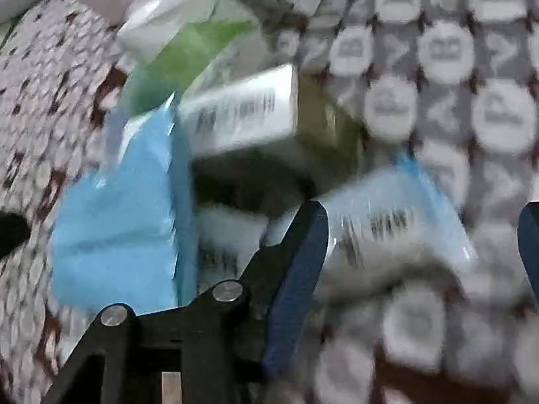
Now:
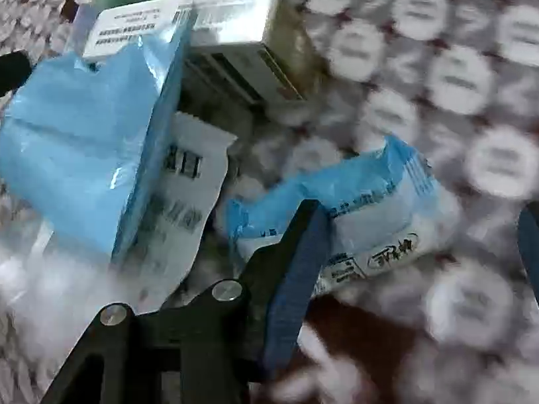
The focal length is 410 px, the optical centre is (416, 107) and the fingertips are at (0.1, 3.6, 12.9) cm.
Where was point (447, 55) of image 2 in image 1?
[484, 93]
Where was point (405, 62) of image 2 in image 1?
[444, 109]
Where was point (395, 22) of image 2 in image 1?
[424, 68]
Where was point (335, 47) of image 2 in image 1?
[368, 107]
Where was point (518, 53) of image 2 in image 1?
out of view
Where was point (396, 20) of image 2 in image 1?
[424, 65]
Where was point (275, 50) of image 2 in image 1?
[307, 130]
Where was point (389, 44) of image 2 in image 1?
[423, 92]
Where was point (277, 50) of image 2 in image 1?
[310, 129]
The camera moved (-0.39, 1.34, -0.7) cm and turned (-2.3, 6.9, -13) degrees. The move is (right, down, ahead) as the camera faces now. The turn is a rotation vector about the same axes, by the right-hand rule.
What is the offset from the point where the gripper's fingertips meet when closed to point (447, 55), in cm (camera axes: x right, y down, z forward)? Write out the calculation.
Match in image 1: (484, 93)
Lens distortion: small
Without the rotation = (484, 93) rotated by (2.3, -6.9, 13) degrees = (438, 87)
Disparity in y = 87 − 55 = 32 px
Pixels from centre = 87 − 107 = -20 px
Depth = (focal length × move down − pixels from centre × move ahead) ÷ disparity = (410 × 1.34 − (-20) × (-0.7)) ÷ 32 = (549.4 − 14) ÷ 32 = 535.4 ÷ 32 = 16.7 cm
Right of the camera = (x − centre x) × depth ÷ focal length = (447 − 416) × 16.7 ÷ 410 = 1.3 cm
Down from the camera = (y − centre y) × depth ÷ focal length = (55 − 107) × 16.7 ÷ 410 = -2.1 cm
Offset = (right, down, depth) − fingertips = (1.3, -2.1, 16.7) − (0.1, 3.6, 12.9) = (1.2, -5.7, 3.8) cm
If I closed now, would that point be between the fingertips? no
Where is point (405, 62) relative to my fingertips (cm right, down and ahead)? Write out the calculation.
Match in image 1: (444, 109)
Lens distortion: small
Without the rotation = (444, 109) rotated by (2.3, -6.9, 13) degrees = (396, 93)
Disparity in y = 93 − 62 = 31 px
Pixels from centre = 93 − 107 = -14 px
Depth = (focal length × move down − pixels from centre × move ahead) ÷ disparity = (410 × 1.34 − (-14) × (-0.7)) ÷ 31 = (549.4 − 9.8) ÷ 31 = 539.6 ÷ 31 = 17.4 cm
Right of the camera = (x − centre x) × depth ÷ focal length = (405 − 416) × 17.4 ÷ 410 = -0.5 cm
Down from the camera = (y − centre y) × depth ÷ focal length = (62 − 107) × 17.4 ÷ 410 = -1.9 cm
Offset = (right, down, depth) − fingertips = (-0.5, -1.9, 17.4) − (0.1, 3.6, 12.9) = (-0.6, -5.5, 4.5) cm
If I closed now, would that point be between the fingertips? no
